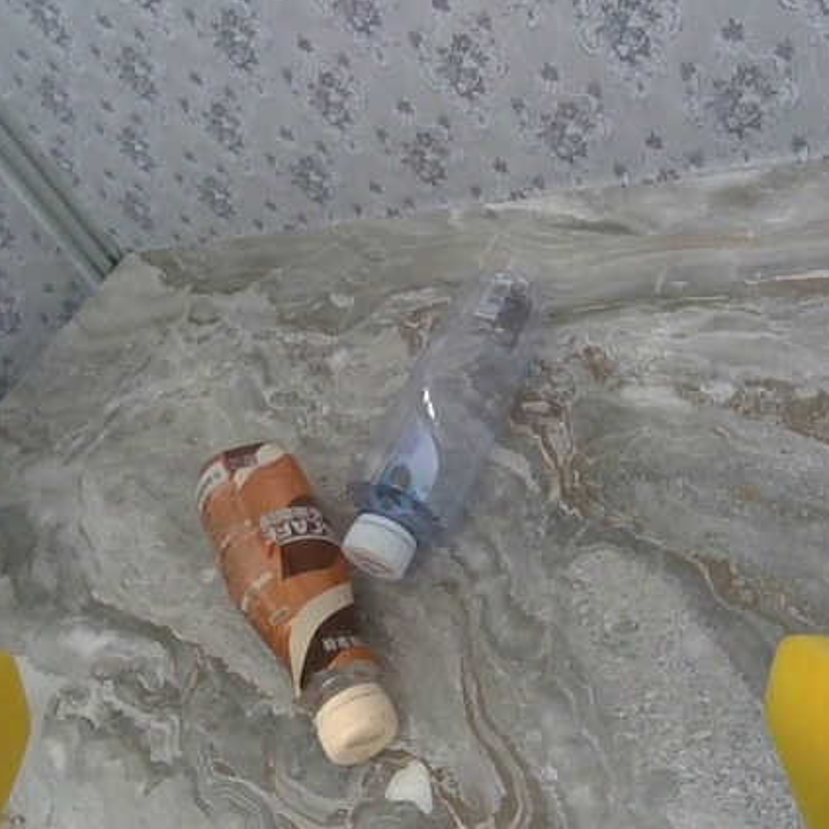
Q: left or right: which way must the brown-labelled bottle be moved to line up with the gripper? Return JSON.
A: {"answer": "right"}
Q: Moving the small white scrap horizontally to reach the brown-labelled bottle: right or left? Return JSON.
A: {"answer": "left"}
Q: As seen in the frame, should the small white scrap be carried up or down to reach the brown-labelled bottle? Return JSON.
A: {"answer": "up"}
